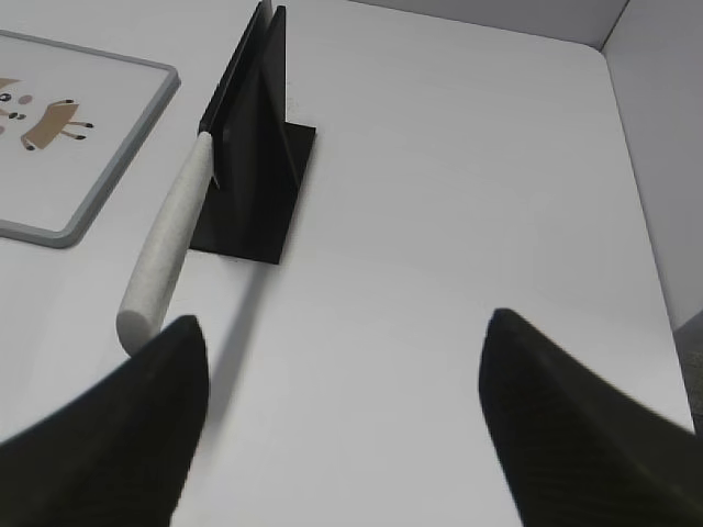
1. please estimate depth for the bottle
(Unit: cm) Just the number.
no bottle visible
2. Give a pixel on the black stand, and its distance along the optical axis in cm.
[255, 149], 40.0 cm
